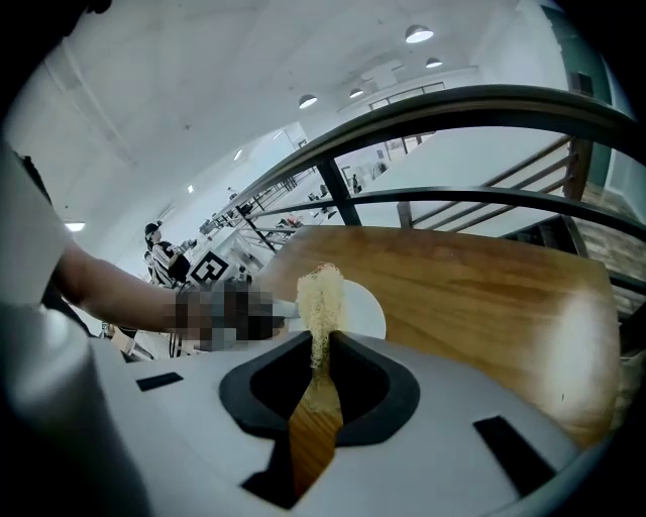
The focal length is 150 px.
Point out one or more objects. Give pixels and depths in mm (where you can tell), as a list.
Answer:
- sponge (320, 295): 107 mm
- person (159, 257)
- plate (365, 311): 273 mm

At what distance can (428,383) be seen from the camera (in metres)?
0.040

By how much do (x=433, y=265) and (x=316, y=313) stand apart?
281 mm

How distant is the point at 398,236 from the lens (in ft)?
1.172

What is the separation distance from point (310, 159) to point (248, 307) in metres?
0.479

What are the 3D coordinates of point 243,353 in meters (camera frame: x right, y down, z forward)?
(-0.040, 0.051, 0.068)

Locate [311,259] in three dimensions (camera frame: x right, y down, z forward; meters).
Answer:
(-0.025, 0.005, 0.481)

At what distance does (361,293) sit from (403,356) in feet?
0.819

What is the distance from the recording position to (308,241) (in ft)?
1.856

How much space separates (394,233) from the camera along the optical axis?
1.217ft

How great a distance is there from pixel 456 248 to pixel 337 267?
0.281 m

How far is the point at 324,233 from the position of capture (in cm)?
54.3

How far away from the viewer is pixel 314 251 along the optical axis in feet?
1.637

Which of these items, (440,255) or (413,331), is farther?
(440,255)

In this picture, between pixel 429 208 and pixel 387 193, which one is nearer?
pixel 387 193

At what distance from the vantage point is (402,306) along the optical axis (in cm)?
24.6

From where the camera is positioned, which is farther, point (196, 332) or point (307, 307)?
point (196, 332)

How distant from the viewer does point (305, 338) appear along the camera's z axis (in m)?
0.095
